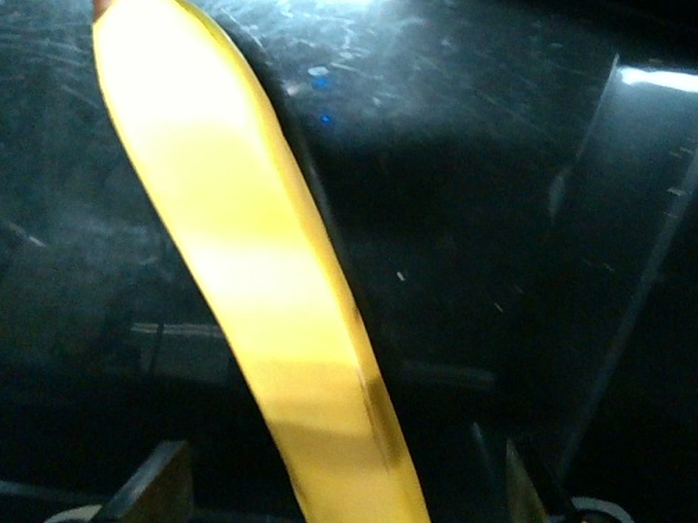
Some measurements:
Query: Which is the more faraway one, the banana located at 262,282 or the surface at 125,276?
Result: The surface at 125,276, by depth.
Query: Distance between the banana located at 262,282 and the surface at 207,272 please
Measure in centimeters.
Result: Somewhere around 1.6 cm.
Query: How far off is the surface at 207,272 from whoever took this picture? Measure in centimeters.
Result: Maybe 15.4 cm.
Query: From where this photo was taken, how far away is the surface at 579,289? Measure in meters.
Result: Maybe 0.195 m.
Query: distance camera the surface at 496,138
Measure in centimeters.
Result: Somewhere near 17.5 cm.
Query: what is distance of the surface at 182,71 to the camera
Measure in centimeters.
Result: The surface at 182,71 sits about 12.8 cm away.
